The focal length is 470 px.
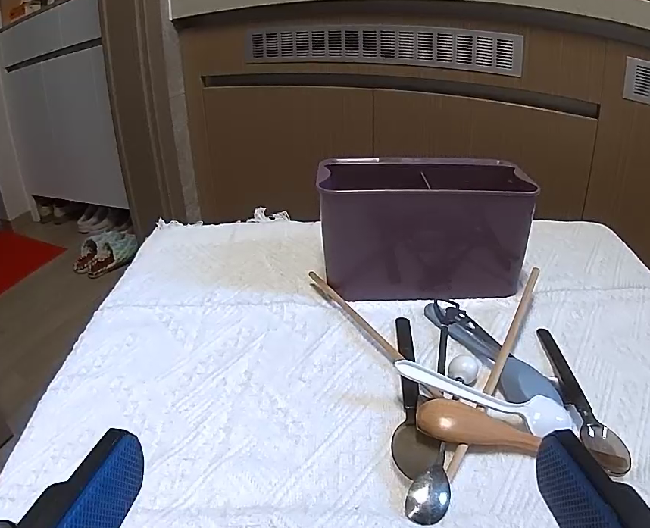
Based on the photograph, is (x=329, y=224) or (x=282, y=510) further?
(x=329, y=224)

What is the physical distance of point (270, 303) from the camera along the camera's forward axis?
1.368 ft

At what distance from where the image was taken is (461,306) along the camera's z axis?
0.401 meters

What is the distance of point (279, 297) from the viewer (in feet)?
1.392

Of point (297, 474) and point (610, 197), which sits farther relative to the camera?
point (610, 197)

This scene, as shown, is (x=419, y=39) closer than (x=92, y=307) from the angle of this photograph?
Yes

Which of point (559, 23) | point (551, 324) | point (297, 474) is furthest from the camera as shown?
point (559, 23)

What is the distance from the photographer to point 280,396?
1.041 feet

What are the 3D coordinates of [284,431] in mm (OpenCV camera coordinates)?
(-27, 108, 289)

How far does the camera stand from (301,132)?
3.324 ft

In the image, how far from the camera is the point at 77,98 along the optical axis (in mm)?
1519

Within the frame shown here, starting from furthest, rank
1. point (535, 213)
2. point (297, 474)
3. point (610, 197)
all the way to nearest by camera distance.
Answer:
point (535, 213), point (610, 197), point (297, 474)

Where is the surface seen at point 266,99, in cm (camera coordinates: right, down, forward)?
(-13.4, -37.4, 101.1)

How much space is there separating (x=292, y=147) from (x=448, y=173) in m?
0.671

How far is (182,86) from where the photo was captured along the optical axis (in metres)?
1.090

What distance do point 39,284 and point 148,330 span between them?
1.417 metres

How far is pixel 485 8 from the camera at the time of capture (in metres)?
0.716

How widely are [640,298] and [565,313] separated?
0.333 ft

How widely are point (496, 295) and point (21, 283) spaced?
1.696 metres

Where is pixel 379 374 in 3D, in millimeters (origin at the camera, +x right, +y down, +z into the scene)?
(40, 81, 333)

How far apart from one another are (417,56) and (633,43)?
41.1 centimetres

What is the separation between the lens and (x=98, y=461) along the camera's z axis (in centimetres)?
8.7

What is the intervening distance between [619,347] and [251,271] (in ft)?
1.167
